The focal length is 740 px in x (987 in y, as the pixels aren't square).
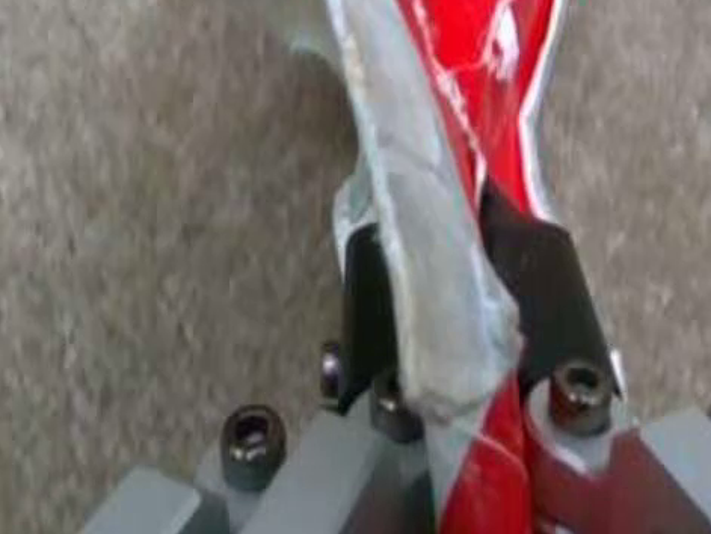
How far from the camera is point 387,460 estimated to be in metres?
0.085

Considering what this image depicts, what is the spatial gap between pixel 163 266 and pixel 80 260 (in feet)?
0.049

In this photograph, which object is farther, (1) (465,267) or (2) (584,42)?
(2) (584,42)

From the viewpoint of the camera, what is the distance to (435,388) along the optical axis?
92 mm

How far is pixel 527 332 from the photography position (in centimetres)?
10.4

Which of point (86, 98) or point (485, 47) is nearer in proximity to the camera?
point (485, 47)

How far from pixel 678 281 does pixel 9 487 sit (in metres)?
0.132

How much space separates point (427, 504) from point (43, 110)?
0.097 meters

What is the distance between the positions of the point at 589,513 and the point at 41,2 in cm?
12.9

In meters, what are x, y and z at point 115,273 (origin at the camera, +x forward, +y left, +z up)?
(0.135, 0.044, -0.001)

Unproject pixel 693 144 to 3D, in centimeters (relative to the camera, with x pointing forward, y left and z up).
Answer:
(16.8, -8.0, 2.2)

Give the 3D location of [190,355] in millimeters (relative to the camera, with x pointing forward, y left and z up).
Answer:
(133, 29, -12)

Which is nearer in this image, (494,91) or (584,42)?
(494,91)

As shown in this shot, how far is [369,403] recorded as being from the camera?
3.82 inches

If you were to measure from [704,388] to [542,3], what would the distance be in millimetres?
67

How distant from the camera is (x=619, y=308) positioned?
0.151m

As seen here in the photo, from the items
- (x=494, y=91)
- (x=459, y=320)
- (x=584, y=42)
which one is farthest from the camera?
(x=584, y=42)

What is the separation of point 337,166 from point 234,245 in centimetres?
2.5

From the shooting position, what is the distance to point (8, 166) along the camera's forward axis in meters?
0.139

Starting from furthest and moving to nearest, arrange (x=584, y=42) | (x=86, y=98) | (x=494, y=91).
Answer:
1. (x=584, y=42)
2. (x=86, y=98)
3. (x=494, y=91)

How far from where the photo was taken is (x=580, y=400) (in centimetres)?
9.1

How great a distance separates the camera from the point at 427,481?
94 mm

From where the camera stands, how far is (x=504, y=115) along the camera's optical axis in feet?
0.416
